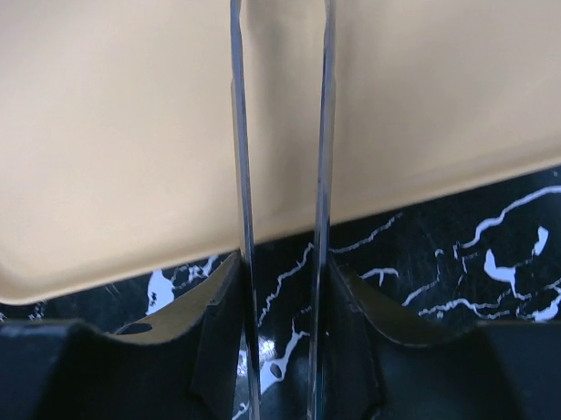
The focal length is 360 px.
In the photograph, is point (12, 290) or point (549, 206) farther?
point (12, 290)

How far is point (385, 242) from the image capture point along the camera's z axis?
0.15 metres

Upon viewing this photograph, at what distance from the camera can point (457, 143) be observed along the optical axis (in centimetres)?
14.7

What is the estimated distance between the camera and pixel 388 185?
0.15m

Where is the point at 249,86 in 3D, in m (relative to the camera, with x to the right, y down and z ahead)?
(-0.014, -0.055, 0.161)

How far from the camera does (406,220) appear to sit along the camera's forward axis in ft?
0.50

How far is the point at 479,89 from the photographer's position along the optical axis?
146mm

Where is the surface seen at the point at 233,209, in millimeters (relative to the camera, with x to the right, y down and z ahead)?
(-21, 0, 161)

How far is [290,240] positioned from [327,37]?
90mm

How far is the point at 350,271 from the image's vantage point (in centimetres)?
12.2

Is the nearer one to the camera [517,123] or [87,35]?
[517,123]

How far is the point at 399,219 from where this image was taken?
0.503ft

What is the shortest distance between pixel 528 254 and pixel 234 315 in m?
0.12

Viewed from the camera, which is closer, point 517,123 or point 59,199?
point 517,123

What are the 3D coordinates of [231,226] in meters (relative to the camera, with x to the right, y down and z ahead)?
(-0.022, 0.007, 0.162)

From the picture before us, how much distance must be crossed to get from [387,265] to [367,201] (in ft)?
0.10

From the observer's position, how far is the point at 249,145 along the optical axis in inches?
6.33

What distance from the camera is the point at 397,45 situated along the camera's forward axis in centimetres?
15.1

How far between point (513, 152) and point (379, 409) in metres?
0.13

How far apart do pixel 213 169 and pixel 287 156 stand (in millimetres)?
34

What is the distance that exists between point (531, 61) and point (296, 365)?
16.3 centimetres
